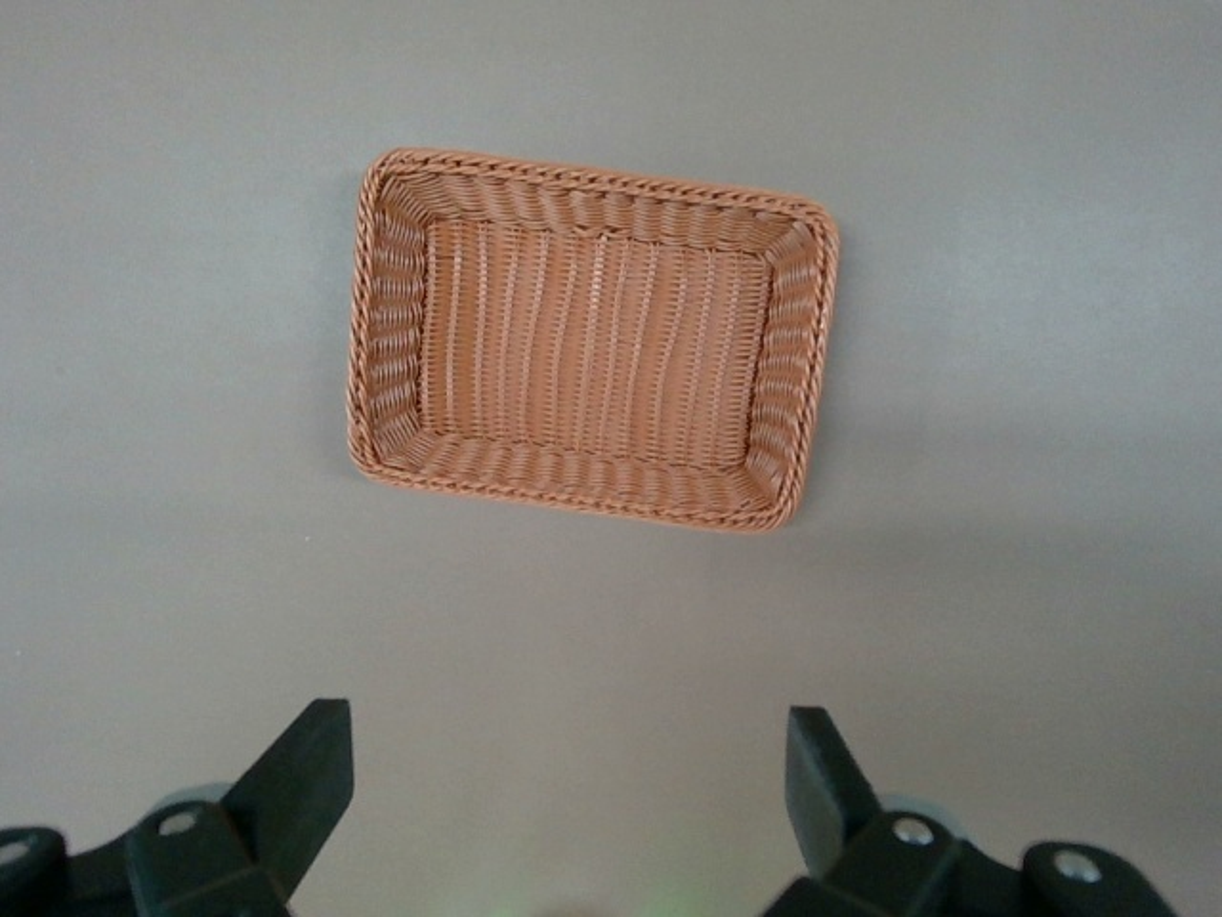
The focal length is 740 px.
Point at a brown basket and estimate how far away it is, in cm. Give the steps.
Pixel: (583, 339)
Opposite edges: (353, 310), (821, 370)
Apparent size = √((821 − 353)² + (370 − 310)²) = 472 px
True size ≈ 34.4 cm
Depth = focal length × true size ÷ apparent size = 740 × 34.4 ÷ 472 = 53.9 cm
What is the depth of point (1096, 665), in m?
0.63
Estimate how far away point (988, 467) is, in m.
0.61
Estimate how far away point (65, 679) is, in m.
0.67
